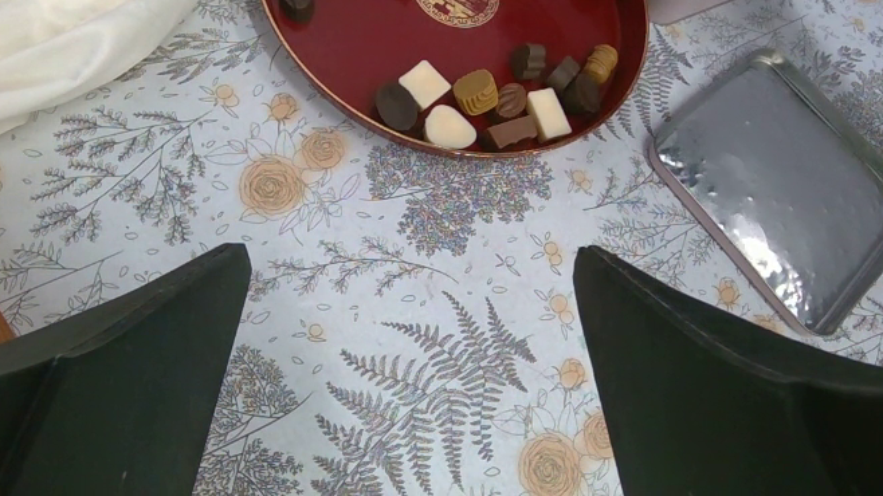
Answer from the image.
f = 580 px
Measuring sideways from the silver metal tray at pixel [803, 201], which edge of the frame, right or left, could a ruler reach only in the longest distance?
left
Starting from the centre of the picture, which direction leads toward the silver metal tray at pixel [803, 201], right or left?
right
